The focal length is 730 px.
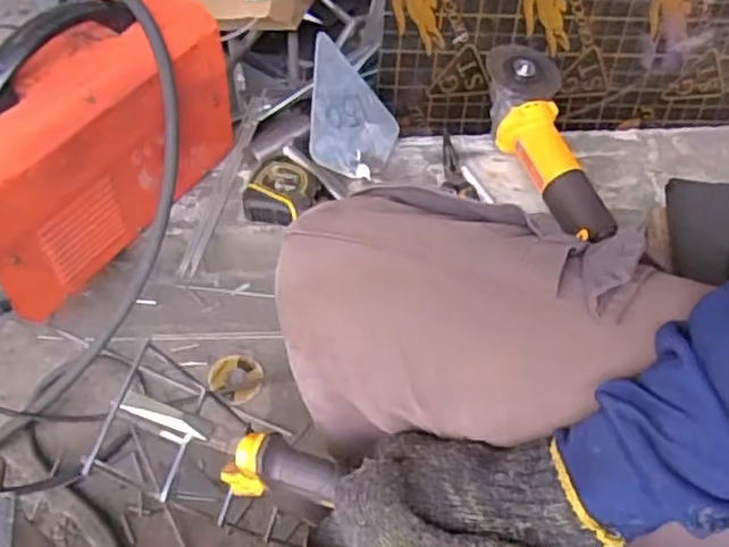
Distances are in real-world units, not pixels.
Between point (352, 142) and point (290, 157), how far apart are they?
82mm

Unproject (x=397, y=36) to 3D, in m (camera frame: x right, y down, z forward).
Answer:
(0.044, -0.308, 0.955)

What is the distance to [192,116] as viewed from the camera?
811mm

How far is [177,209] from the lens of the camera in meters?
0.86

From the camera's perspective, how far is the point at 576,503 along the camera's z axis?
308mm

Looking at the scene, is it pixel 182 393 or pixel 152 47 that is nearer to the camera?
pixel 152 47

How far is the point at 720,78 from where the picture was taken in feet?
3.44

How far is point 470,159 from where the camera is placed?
939 mm

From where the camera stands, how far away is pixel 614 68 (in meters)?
1.02

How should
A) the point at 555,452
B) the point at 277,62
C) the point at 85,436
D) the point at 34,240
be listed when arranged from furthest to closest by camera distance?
the point at 277,62 → the point at 85,436 → the point at 34,240 → the point at 555,452

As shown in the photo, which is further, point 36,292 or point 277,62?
point 277,62

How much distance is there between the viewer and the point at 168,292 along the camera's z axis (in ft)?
2.96

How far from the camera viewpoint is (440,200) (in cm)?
39.9

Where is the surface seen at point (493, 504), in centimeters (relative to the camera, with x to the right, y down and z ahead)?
(5.6, 10.0, 31.7)

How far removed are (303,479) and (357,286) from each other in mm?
95

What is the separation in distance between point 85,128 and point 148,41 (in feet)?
0.37

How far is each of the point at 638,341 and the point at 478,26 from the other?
72.5 centimetres

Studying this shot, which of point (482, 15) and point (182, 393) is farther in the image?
point (482, 15)

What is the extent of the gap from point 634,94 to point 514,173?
26.1 cm

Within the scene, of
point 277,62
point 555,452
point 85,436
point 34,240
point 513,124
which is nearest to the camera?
point 555,452

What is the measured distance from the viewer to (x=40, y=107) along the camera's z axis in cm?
66.0

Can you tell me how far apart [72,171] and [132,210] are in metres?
0.11

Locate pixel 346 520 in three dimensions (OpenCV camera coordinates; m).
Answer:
(-0.007, 0.102, 0.302)
